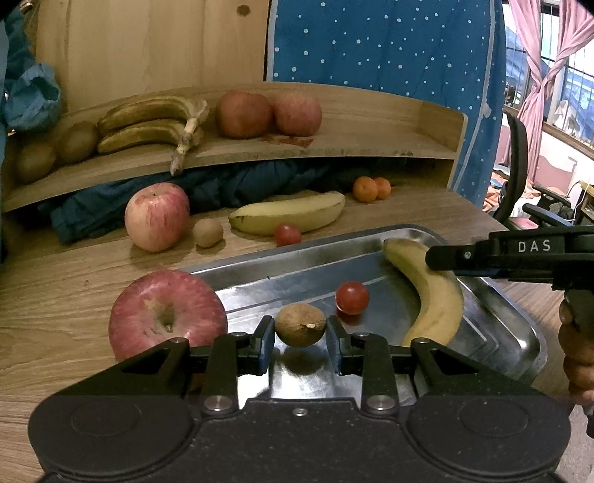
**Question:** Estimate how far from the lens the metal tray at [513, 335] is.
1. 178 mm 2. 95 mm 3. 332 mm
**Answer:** 1

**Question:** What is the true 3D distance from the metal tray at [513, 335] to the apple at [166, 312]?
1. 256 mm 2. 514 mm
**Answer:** 1

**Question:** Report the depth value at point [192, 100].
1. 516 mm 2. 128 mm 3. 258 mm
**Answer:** 3

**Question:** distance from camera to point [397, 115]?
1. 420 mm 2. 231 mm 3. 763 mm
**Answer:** 1

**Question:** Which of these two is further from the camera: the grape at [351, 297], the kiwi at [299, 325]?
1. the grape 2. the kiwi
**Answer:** 1

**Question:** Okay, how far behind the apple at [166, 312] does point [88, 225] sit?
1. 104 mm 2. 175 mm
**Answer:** 1

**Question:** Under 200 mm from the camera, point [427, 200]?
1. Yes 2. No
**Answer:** 2

